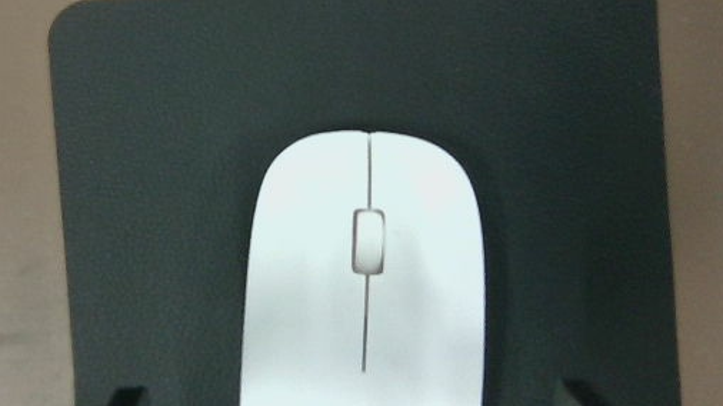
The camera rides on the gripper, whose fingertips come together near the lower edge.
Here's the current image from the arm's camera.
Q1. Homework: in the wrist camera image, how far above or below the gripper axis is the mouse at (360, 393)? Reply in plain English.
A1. Looking through the wrist camera, the vertical separation between the gripper's forward line and the mouse is 0.2 cm up.

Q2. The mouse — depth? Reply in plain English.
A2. Measured from the camera, the mouse is 15.9 cm away.

